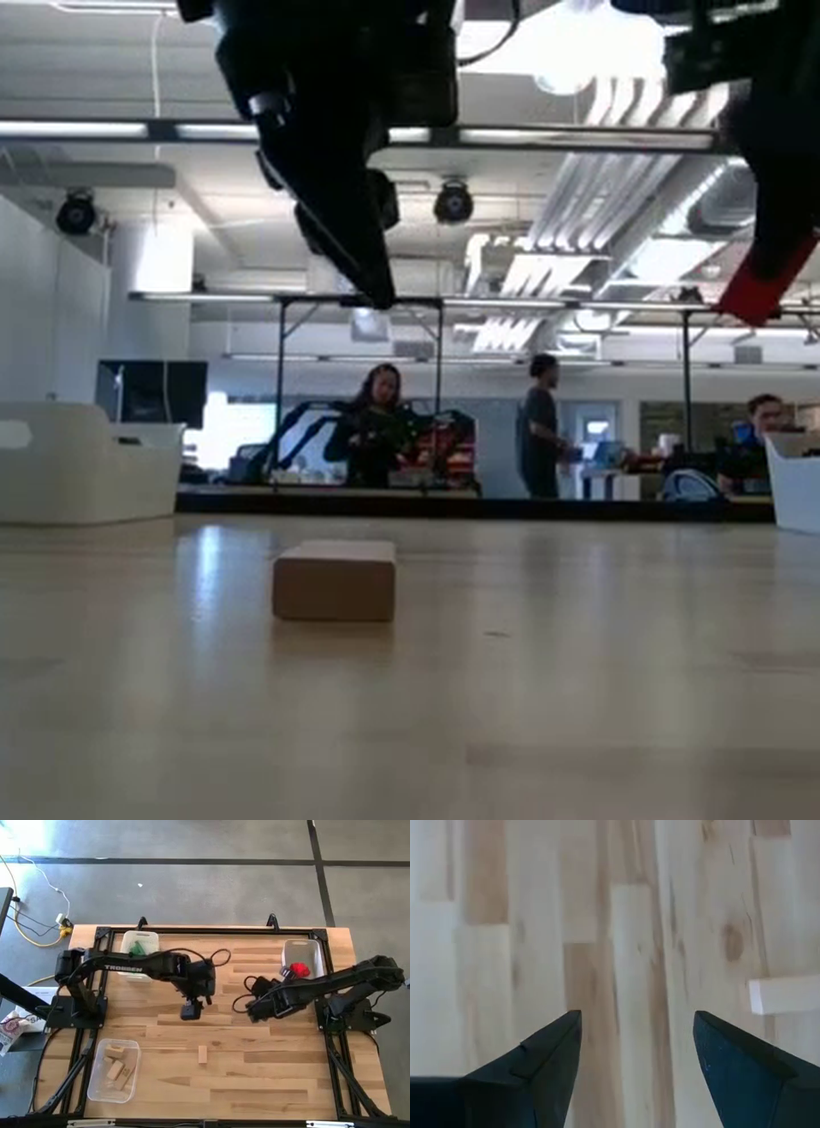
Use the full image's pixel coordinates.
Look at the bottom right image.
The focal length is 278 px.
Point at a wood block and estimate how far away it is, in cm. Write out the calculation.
Location: (786, 993)
Edges: (784, 976), (788, 1012)
Span in the image = √((788 − 784)² + (1012 − 976)²) = 36 px
True span ≈ 3.2 cm
Depth = focal length × true span / span in the image = 278 × 3.2 / 36 = 24.7 cm
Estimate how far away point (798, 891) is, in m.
0.261
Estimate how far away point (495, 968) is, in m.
0.231
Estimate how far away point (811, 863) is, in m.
0.263
